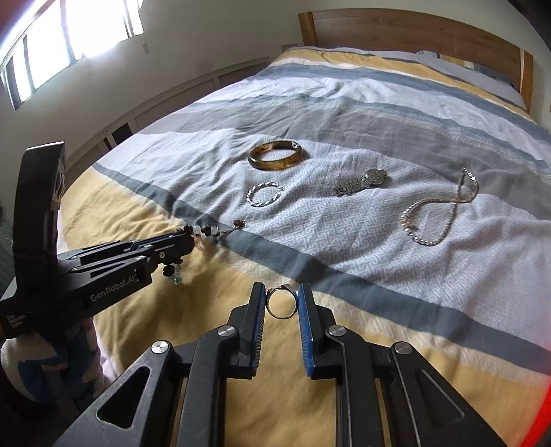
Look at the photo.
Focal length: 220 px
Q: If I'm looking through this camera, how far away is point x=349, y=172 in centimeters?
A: ~24.0 cm.
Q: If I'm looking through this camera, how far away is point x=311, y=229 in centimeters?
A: ~19.0 cm.
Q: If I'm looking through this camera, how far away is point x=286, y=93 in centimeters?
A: ~56.6 cm.
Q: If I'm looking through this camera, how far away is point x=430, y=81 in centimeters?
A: ~63.3 cm.
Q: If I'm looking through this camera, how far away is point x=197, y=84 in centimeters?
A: ~129.9 cm.
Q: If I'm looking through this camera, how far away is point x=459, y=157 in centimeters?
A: ~22.7 cm.
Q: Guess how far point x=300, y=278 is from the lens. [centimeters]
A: ~16.0 cm.
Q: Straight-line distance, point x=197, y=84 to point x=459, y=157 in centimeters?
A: ~165.7 cm.
